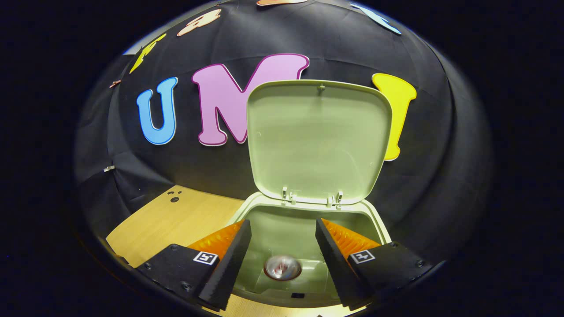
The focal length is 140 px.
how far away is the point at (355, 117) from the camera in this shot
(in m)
0.150 metres
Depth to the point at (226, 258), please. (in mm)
68 millimetres
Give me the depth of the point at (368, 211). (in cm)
17.0 centimetres
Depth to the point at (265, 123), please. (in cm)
17.7 centimetres
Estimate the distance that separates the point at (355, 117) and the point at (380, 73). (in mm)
267 millimetres
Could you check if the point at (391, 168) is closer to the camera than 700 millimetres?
Yes
